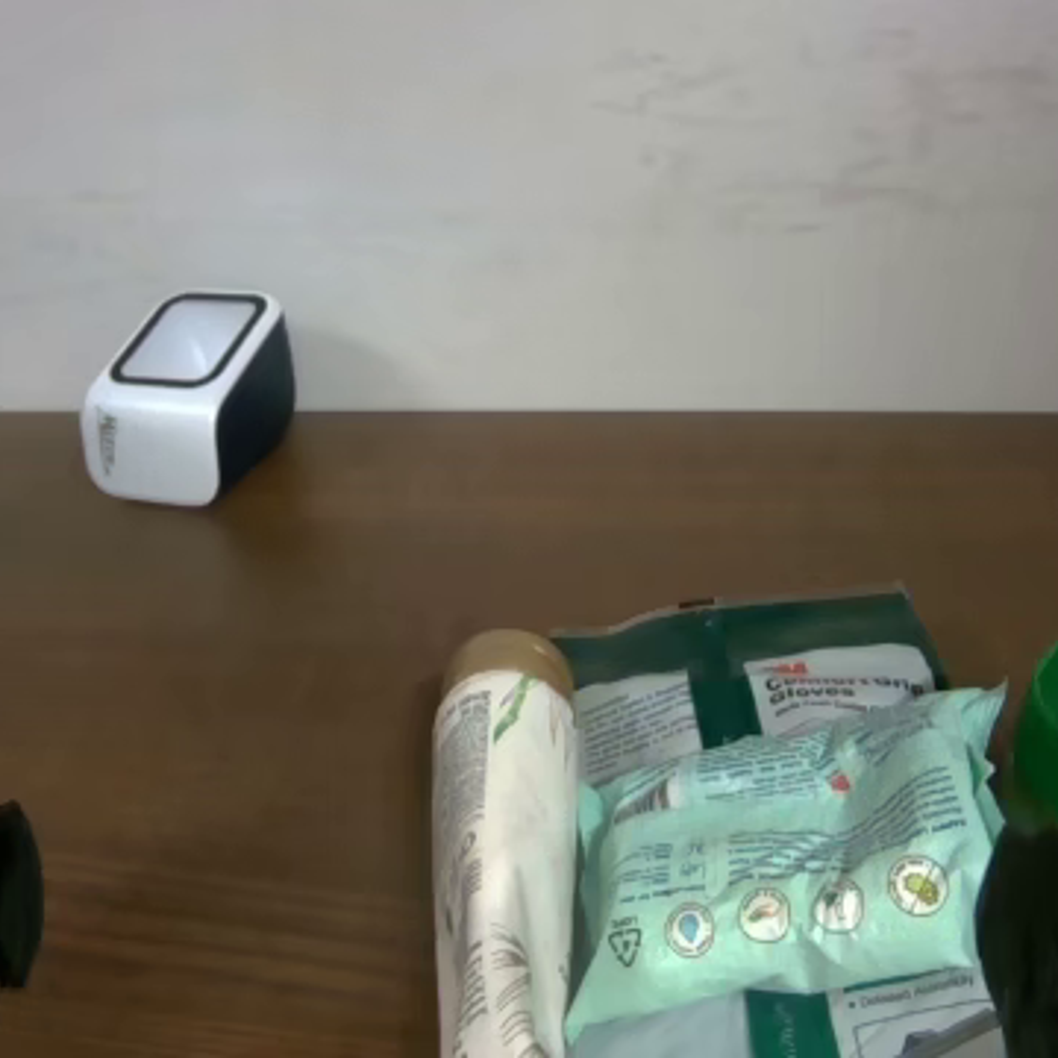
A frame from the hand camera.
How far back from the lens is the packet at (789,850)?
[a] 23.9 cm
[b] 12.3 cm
a
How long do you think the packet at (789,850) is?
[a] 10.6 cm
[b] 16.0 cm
a
